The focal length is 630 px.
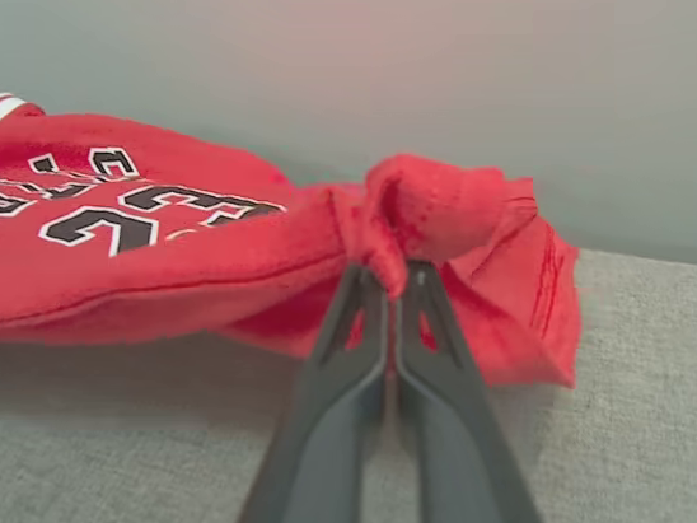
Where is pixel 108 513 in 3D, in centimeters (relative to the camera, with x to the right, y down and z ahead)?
(-5.9, 6.2, 16.0)

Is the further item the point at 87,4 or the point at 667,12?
the point at 87,4

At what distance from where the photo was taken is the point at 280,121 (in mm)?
389

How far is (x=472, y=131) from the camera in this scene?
347 mm

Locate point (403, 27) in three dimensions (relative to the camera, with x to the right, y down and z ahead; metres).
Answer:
(0.029, -0.121, 0.315)

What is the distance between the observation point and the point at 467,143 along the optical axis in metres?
0.353

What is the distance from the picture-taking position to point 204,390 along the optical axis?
0.184 metres

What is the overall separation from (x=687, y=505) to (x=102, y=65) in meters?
0.400

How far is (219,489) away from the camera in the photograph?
0.522 ft

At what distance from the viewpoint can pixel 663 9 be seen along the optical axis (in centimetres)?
26.5

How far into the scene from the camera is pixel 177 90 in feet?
1.319

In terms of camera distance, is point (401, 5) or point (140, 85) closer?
point (401, 5)

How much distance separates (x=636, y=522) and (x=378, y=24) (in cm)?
25.6

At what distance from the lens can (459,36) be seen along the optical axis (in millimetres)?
308

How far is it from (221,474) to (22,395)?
7.5 cm

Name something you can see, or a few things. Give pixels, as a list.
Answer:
- lettering [65, 218]
- garment [1, 242]

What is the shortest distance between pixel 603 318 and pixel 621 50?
0.518 feet
